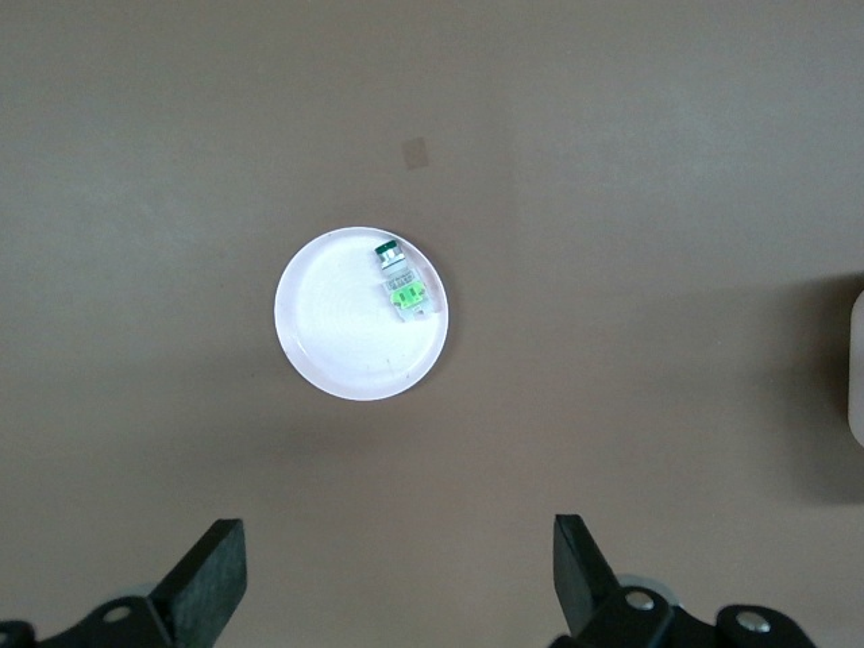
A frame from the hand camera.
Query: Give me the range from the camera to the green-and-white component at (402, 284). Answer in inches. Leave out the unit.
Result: 21
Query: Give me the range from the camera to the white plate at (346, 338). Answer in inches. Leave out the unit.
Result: 22
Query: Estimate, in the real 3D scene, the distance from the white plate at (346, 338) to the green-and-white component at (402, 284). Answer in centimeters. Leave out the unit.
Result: 9
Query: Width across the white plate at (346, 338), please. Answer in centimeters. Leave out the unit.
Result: 19
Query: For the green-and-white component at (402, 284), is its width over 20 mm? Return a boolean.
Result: true
